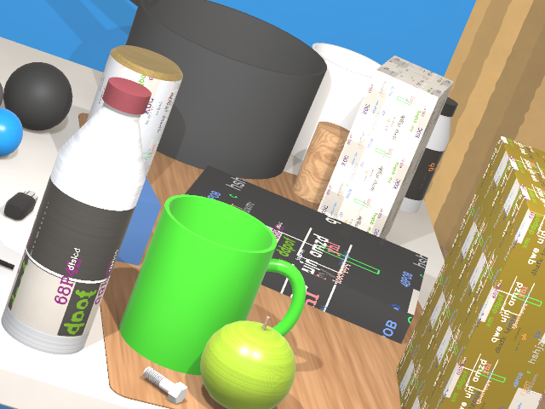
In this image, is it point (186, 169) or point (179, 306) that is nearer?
point (179, 306)

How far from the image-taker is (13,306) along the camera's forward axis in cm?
105.8

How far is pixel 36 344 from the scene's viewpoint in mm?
1054

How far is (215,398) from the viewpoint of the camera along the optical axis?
41.77 inches

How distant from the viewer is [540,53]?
404.3 cm

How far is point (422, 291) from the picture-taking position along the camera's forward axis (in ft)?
4.670

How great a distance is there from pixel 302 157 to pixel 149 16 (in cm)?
25.0

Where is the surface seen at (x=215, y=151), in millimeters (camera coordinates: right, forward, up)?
(-56, 1498, 52)

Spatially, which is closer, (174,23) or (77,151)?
(77,151)

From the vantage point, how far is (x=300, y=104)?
152.3 centimetres

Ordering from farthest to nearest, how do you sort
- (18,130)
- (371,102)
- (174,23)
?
(174,23) → (371,102) → (18,130)

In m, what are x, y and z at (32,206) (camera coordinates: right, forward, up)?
(-0.194, 1.251, -0.002)

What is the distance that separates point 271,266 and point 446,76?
3.181 metres

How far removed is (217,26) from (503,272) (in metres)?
0.694

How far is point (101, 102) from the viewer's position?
1.328 meters

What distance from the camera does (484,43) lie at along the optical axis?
415.1 cm

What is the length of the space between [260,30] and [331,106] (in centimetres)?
11.7
